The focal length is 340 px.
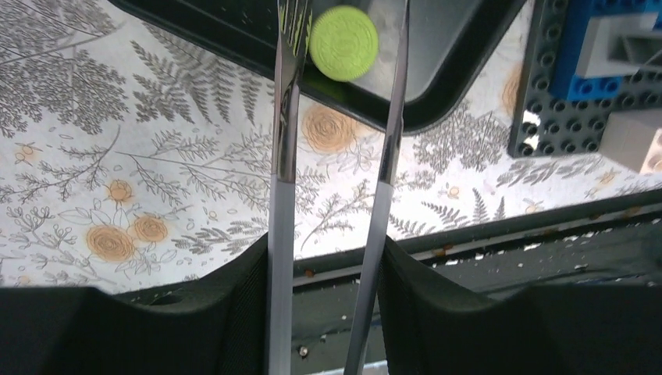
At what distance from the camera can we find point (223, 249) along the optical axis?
11.63 inches

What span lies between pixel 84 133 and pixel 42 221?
0.096 metres

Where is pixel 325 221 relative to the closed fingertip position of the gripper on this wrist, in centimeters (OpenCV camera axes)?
(-0.3, 0.7, 13.6)

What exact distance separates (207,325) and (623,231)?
37.4 cm

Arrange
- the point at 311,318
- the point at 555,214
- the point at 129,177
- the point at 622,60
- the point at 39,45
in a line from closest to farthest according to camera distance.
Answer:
1. the point at 622,60
2. the point at 39,45
3. the point at 129,177
4. the point at 555,214
5. the point at 311,318

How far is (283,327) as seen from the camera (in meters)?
0.116

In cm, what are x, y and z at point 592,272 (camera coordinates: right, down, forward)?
(25.3, 7.9, 32.3)

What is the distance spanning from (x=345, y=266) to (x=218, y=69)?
0.197 metres

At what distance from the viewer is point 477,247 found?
308 millimetres

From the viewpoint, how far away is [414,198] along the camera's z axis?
0.911 ft

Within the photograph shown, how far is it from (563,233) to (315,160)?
23.5 cm

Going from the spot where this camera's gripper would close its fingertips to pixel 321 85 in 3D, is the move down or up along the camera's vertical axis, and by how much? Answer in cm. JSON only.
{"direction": "up", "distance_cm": 8.7}

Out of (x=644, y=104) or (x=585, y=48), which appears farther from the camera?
(x=644, y=104)

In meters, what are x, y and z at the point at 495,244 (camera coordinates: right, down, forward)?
(0.150, 0.049, 0.307)

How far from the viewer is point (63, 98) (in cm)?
23.1

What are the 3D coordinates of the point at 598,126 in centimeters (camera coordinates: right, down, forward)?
(19.4, -4.7, 24.2)

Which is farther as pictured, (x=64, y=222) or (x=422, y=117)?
(x=64, y=222)

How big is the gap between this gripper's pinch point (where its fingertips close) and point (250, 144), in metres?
0.129

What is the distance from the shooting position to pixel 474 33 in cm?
21.2

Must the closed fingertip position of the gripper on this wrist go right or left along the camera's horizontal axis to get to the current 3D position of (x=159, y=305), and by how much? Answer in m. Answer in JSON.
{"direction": "left", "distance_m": 0.031}

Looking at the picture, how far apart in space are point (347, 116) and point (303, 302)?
0.194 metres

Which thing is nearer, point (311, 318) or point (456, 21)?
point (456, 21)

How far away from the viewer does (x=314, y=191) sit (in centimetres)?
27.2

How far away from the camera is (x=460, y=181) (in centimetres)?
27.2

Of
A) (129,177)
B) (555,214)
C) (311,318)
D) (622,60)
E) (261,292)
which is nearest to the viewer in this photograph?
(261,292)

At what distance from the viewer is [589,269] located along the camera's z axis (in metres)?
0.321

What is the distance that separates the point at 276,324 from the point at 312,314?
232 mm
